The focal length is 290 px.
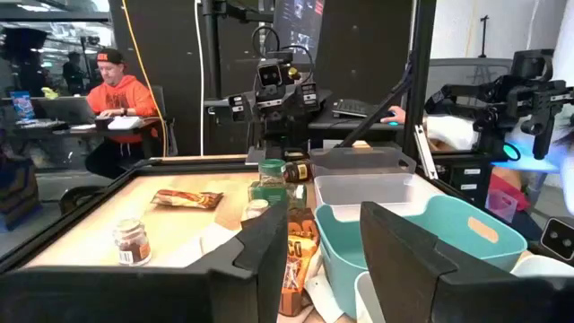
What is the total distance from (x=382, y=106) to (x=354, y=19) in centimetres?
277.3

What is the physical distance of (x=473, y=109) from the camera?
2.667ft

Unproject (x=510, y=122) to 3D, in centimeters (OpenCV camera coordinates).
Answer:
(59.9, -11.6, 77.8)

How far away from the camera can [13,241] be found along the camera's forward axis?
2318 millimetres

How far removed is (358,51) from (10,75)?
3.652 metres

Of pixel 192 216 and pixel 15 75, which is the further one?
pixel 15 75

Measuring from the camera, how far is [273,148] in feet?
2.483

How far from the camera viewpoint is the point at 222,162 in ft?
2.715

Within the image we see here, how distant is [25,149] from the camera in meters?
2.739

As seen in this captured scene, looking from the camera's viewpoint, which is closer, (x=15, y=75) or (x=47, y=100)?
(x=47, y=100)

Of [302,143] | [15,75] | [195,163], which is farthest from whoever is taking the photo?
[15,75]

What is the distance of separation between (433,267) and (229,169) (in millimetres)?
742

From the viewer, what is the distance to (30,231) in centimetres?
247.9

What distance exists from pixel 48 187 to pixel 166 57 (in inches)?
73.89

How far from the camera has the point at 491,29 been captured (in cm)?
288.5

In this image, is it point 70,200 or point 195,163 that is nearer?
point 70,200

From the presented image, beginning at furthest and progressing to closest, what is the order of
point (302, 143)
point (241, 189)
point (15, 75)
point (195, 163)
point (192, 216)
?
point (15, 75) → point (302, 143) → point (195, 163) → point (241, 189) → point (192, 216)

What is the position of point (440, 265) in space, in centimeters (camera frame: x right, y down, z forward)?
(3.2, 2.1, 6.0)

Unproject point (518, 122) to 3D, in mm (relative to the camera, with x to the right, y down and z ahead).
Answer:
(633, -118, 794)

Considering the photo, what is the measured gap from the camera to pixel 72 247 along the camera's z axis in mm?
446

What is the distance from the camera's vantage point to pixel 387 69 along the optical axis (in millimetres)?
3214

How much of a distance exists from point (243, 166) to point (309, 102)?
0.283 metres

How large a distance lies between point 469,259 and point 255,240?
0.161 feet
